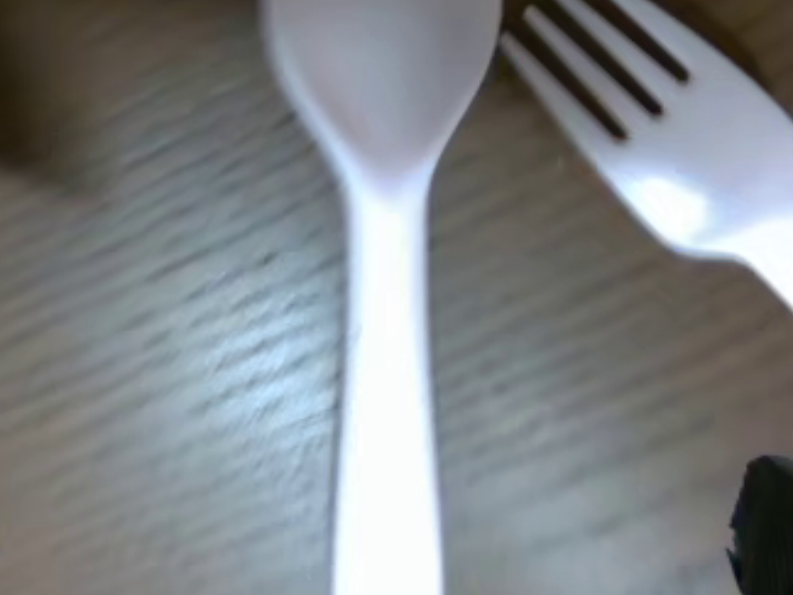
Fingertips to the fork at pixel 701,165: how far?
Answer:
7.0 centimetres
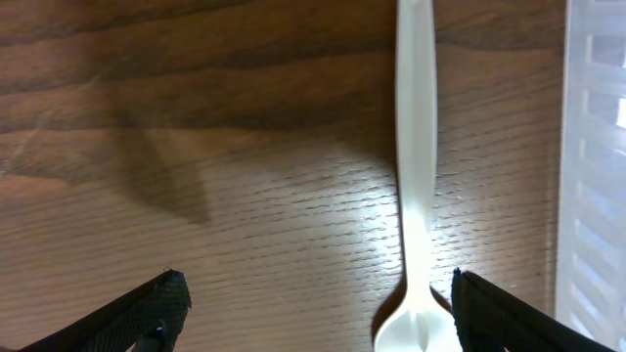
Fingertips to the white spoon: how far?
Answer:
6.8 centimetres
